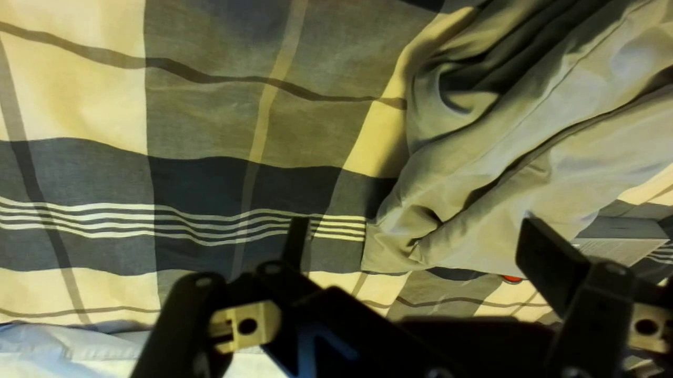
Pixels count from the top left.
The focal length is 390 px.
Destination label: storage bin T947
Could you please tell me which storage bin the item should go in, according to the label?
The item should go in storage bin T947.
Give the depth of the cloth at (525, 163) relative to the camera.
Approximately 11.4 in.
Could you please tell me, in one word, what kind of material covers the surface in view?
Fabric
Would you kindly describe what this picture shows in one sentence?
A robot's dark gripper is positioned above a plaid fabric in dark, grey and cream tones, with a crumpled grey cloth lying on it at the right.
